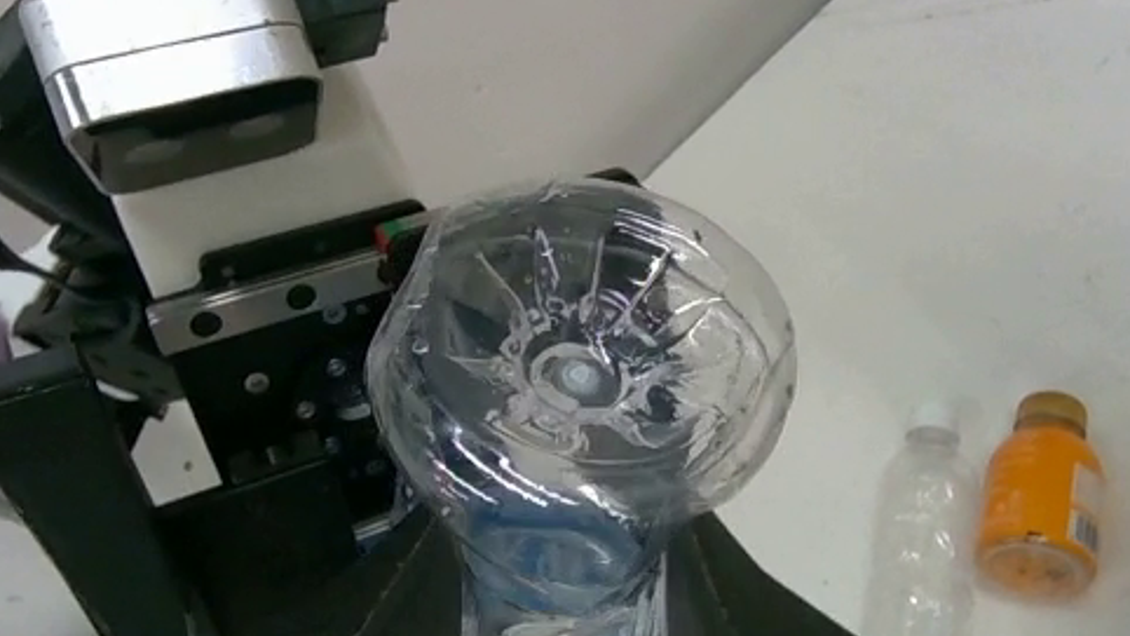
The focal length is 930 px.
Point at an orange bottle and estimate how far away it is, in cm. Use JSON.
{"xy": [1046, 479], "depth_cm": 50.7}
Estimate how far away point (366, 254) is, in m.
0.206
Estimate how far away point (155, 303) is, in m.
0.194
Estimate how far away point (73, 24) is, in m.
0.159
